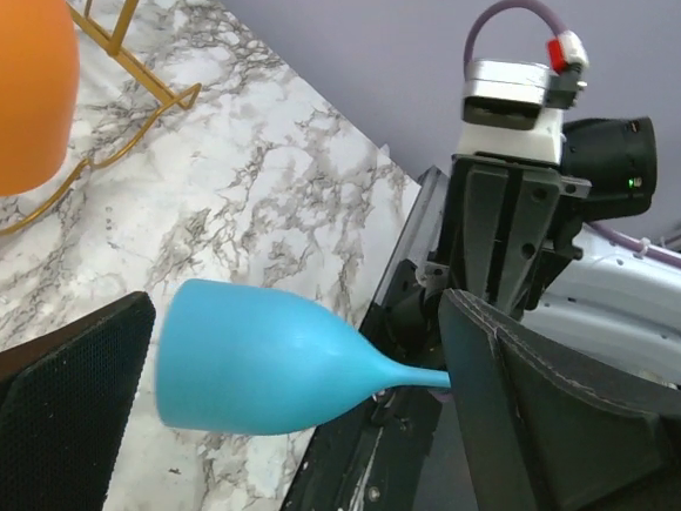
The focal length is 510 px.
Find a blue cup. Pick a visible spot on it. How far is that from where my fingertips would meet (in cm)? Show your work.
Where the fingertips would meet: pixel (294, 301), depth: about 14.9 cm
Blue cup: pixel (268, 367), depth: about 23.9 cm
Ahead = object depth - fingertip depth = 23.9 - 14.9 = 9.0 cm
Right of the fingertips: about -1.7 cm
Down from the fingertips: about 4.2 cm
Total distance = sqrt(ahead^2 + right^2 + down^2) = sqrt(9.0^2 + (-1.7)^2 + 4.2^2) = 10.1 cm
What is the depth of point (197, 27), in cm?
65.0
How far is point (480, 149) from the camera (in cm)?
30.6
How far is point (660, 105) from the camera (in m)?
0.62
